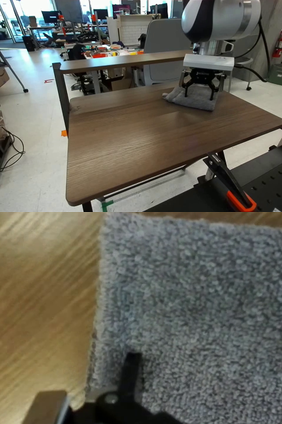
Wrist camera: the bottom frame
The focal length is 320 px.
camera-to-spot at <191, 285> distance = 15.0 cm
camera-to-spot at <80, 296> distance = 16.4 cm
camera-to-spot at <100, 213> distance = 15.0 cm
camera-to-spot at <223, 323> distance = 15.2 cm
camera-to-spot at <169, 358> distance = 16.0 cm
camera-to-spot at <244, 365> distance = 15.5 cm
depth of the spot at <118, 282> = 15.4 cm
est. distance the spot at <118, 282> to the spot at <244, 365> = 7.3 cm
